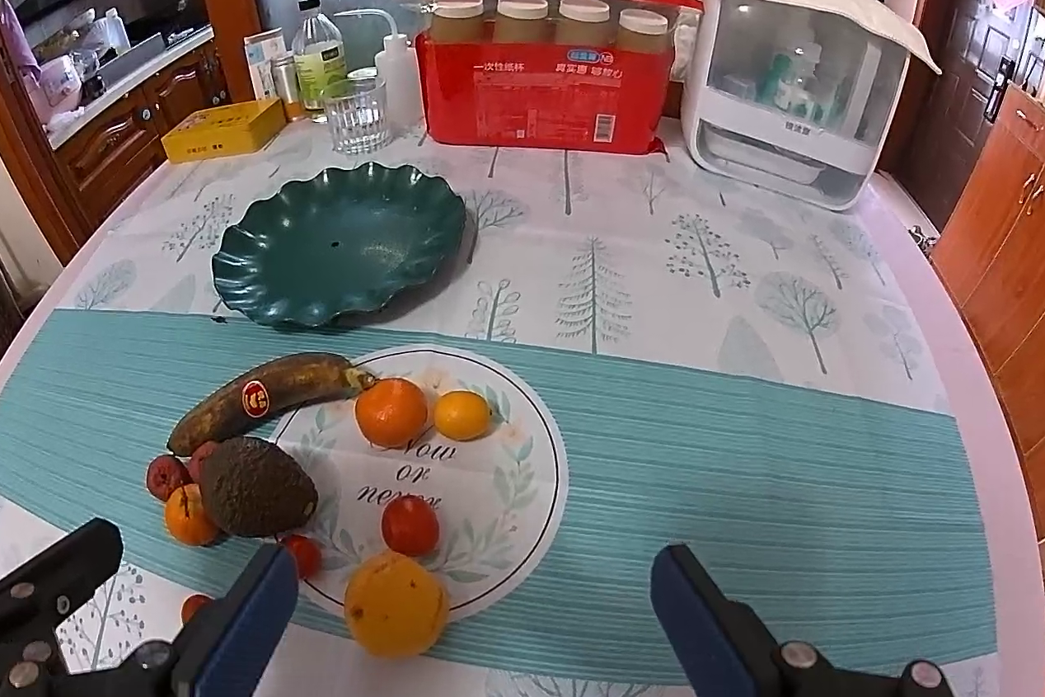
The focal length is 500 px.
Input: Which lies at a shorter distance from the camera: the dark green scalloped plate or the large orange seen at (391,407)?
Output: large orange
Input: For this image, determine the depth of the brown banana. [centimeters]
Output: 32.9
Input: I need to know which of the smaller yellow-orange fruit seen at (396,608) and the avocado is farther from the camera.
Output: avocado
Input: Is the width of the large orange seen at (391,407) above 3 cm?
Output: Yes.
